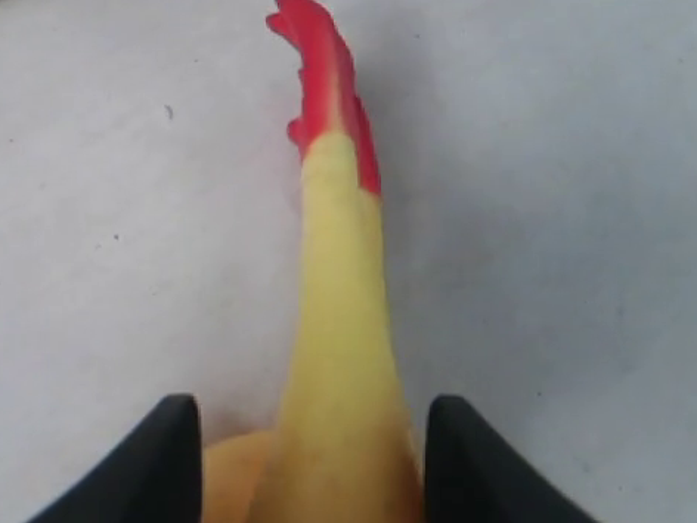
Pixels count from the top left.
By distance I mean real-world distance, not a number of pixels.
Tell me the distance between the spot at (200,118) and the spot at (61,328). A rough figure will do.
3 inches
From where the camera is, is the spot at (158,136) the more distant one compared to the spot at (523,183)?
nope
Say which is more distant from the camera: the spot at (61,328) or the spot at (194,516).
the spot at (61,328)
